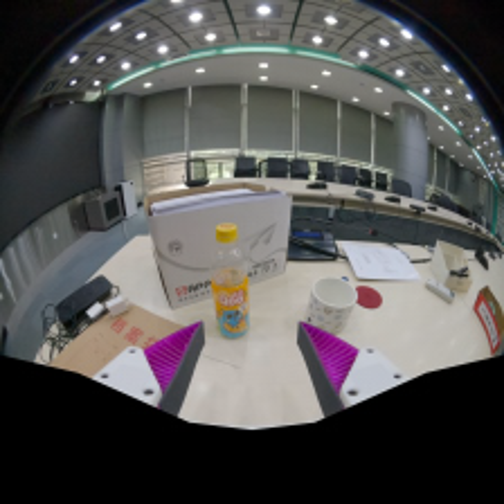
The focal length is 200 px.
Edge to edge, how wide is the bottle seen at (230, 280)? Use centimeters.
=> 5.1 cm.
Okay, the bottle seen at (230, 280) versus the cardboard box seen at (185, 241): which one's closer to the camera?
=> The bottle.
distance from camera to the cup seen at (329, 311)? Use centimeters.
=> 32.0 cm.
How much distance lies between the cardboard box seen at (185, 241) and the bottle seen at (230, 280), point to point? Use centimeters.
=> 13.2 cm.
